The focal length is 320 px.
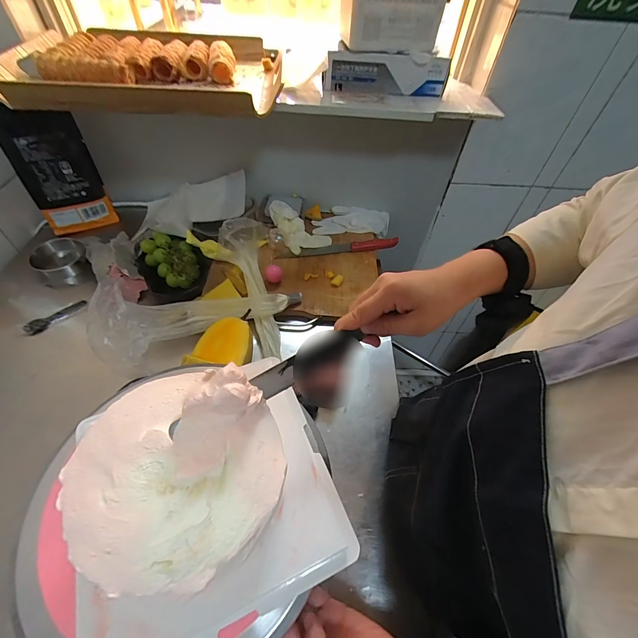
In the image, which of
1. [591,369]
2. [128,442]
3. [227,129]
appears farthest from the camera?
[227,129]

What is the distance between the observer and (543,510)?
0.624 ft

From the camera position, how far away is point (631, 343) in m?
0.18

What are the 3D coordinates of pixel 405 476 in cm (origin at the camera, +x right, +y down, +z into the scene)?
(10.1, 18.4, 37.7)

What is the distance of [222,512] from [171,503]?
3.7cm

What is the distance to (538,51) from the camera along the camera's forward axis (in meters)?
0.57

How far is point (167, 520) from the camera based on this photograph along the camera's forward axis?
22.8 cm

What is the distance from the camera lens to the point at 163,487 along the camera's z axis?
24.1 centimetres

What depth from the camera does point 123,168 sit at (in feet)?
2.41

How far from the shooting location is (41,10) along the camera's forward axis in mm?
600

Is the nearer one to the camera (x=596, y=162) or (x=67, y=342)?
(x=67, y=342)

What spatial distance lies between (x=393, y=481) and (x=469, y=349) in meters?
0.19

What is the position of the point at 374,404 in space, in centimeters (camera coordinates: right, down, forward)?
(9.3, 14.2, 53.7)

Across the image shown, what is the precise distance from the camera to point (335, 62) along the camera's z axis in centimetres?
57.1

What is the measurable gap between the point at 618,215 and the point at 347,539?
360 millimetres

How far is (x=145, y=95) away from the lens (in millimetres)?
445

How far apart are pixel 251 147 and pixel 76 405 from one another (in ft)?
1.90

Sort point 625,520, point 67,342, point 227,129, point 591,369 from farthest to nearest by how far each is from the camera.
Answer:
1. point 227,129
2. point 67,342
3. point 591,369
4. point 625,520

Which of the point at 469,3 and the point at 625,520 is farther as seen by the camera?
the point at 469,3

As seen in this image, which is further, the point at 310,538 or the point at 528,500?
the point at 310,538

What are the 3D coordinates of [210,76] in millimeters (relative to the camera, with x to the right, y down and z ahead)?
(-191, -427, 568)

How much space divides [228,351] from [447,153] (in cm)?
64.0

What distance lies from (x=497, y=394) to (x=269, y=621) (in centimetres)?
26.7
